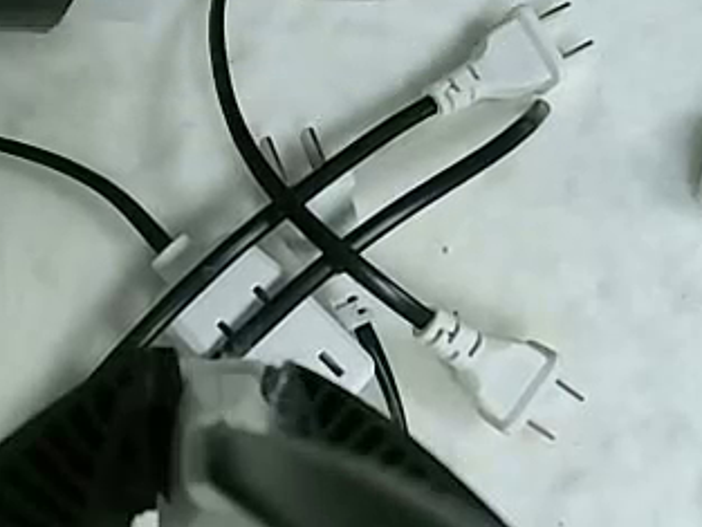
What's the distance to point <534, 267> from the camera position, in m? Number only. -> 0.272
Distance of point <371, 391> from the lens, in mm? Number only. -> 250
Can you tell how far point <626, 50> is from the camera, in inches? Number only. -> 11.6
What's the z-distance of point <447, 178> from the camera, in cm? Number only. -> 25.7
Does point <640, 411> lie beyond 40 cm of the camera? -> no
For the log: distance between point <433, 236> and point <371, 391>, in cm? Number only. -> 4.5
